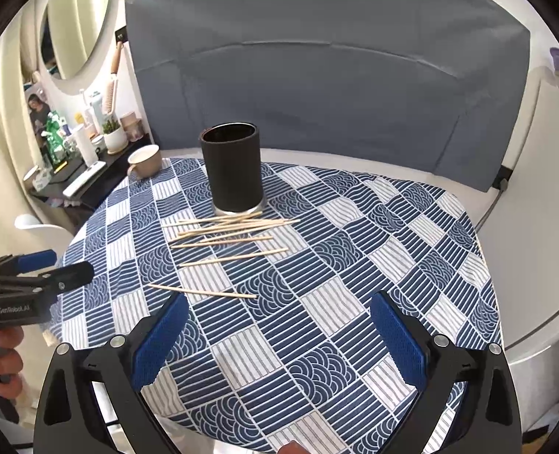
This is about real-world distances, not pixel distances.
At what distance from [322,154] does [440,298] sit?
1.553 feet

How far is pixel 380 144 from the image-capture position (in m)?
0.540

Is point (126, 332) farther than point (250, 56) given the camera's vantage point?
No

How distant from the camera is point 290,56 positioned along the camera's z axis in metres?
0.422

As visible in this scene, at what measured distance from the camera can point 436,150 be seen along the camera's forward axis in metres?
0.495

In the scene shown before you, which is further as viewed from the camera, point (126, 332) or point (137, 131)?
point (137, 131)

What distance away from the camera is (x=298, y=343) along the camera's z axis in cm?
28.0

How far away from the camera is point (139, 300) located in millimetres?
316

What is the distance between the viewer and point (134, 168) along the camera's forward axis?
0.515 m

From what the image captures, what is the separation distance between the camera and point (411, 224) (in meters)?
0.428

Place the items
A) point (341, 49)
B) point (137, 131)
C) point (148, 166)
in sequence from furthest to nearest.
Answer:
1. point (137, 131)
2. point (148, 166)
3. point (341, 49)

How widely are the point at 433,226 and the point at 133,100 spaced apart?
954 millimetres

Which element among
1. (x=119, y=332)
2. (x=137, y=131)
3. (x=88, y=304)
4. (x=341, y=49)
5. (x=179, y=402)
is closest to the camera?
(x=179, y=402)

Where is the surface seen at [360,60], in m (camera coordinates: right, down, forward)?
(0.187, -0.383, 0.392)

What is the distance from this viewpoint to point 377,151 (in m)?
0.558

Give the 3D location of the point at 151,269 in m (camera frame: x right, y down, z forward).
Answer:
(-0.233, 0.077, 0.360)

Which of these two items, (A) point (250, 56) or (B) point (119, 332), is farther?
(A) point (250, 56)

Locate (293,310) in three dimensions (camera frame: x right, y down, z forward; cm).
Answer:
(2.0, 12.1, 31.4)

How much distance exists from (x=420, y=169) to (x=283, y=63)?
18.64 inches

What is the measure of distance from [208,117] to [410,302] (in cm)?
67.1

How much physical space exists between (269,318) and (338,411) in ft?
0.552

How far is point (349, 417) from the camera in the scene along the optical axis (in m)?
0.202

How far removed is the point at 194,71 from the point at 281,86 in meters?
0.248
